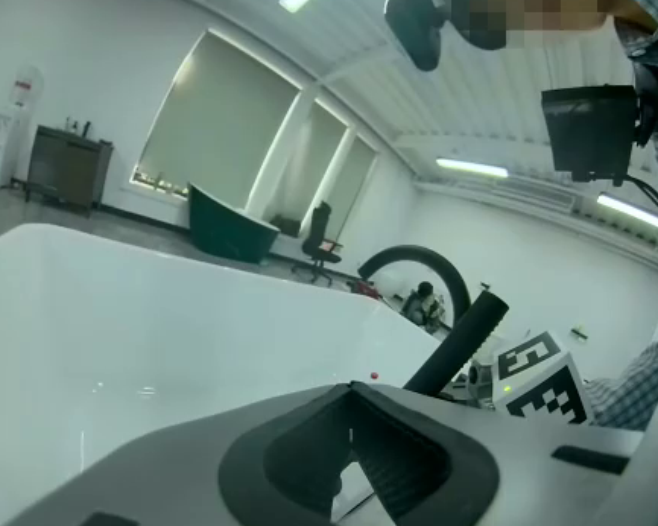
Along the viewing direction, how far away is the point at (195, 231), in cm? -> Approximately 284.5 cm.
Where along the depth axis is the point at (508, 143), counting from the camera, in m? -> About 2.652 m from the camera.
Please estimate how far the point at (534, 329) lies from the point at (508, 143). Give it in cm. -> About 330.8 cm.
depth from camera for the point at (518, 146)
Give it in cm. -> 252.8 cm or so.
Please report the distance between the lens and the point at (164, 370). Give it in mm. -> Roughly 718 mm.
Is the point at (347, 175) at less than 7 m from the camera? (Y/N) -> Y
